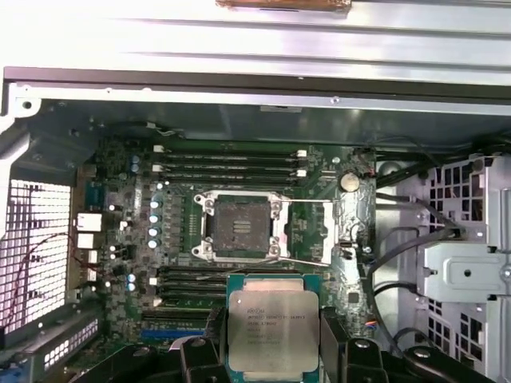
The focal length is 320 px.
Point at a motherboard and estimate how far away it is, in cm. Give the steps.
Pixel: (197, 211)
Endpoints: (100, 250), (362, 258)
Apparent size = √((362 − 100)² + (258 − 250)²) = 262 px
Actual size ≈ 27.7 cm
Distance from the camera = focal length × actual size / apparent size = 320 × 27.7 / 262 = 33.8 cm
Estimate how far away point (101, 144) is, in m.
0.340
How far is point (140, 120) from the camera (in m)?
0.279
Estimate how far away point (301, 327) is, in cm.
15.0
